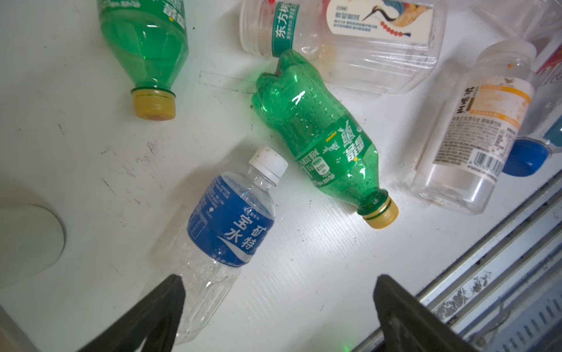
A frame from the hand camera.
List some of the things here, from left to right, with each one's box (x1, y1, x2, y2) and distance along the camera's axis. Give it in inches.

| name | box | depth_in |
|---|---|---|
| green plastic bottle | [97, 0, 188, 121] | 5.8 |
| clear plastic bottle | [141, 146, 288, 344] | 5.7 |
| clear plastic container | [240, 0, 447, 94] | 5.8 |
| green plastic bottle | [253, 50, 398, 229] | 5.9 |
| clear plastic bottle | [411, 40, 537, 215] | 6.6 |

